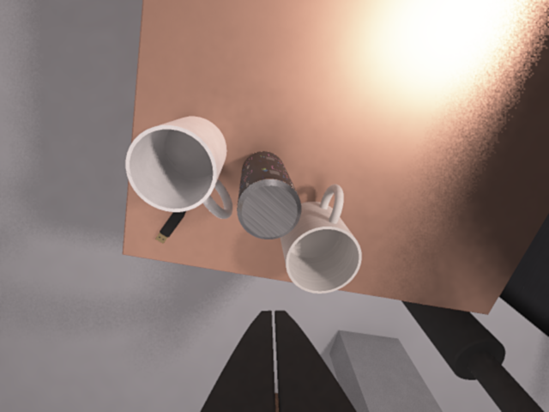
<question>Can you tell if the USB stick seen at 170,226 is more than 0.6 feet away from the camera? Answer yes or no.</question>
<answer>Yes.</answer>
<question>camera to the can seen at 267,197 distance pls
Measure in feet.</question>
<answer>0.8</answer>
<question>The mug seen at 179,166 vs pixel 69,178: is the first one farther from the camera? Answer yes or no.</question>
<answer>No.</answer>
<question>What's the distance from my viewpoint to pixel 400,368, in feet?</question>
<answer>5.0</answer>
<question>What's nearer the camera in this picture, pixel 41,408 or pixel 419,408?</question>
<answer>pixel 419,408</answer>
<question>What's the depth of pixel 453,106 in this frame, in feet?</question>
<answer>1.1</answer>
